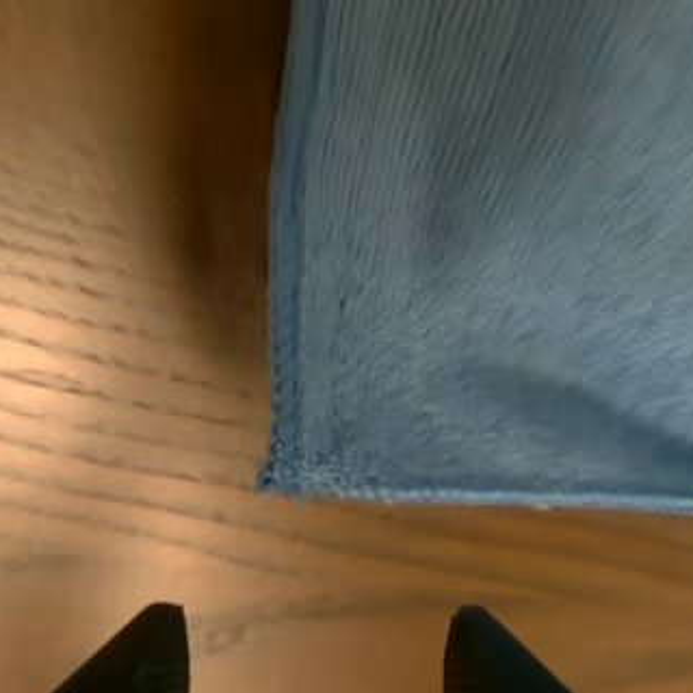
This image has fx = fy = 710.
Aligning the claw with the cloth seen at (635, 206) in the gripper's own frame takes 6 centimetres right and 5 centimetres up.
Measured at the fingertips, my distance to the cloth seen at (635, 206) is 10 centimetres.
